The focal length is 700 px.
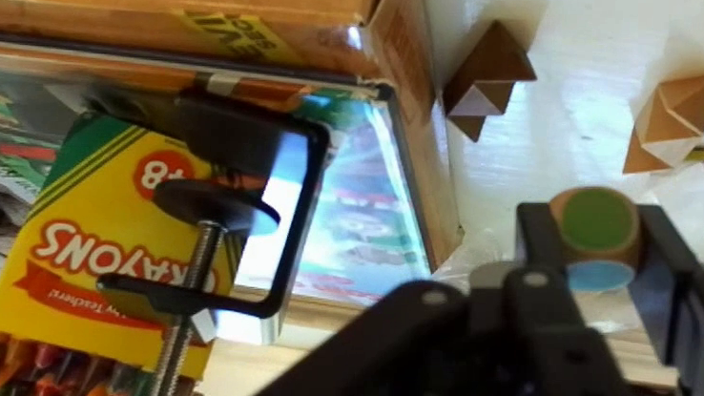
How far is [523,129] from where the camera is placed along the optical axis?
0.338m

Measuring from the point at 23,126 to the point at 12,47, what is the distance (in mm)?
63

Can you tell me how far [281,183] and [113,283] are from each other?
0.262ft

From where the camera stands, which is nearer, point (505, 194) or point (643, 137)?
point (643, 137)

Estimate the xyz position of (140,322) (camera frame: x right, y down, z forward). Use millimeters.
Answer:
(-73, 44, 264)

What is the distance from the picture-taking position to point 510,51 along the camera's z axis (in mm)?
267

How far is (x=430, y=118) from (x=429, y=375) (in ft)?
0.654

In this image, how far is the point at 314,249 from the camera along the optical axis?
14.98 inches

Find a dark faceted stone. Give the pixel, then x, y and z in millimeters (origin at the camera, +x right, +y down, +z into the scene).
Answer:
(486, 81), at (53, -46, 269)

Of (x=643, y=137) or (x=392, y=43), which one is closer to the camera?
(x=392, y=43)

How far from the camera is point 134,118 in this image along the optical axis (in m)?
0.280

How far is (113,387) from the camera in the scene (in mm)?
262

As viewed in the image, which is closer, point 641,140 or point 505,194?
point 641,140

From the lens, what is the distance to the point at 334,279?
16.62 inches

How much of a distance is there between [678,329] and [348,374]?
0.068 meters

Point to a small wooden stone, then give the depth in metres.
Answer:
(598, 221), 0.152 metres

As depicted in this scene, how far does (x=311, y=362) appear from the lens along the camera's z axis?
10.6 cm

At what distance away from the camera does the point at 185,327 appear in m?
0.237

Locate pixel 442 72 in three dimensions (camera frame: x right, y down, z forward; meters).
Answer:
(0.040, -0.056, 0.307)
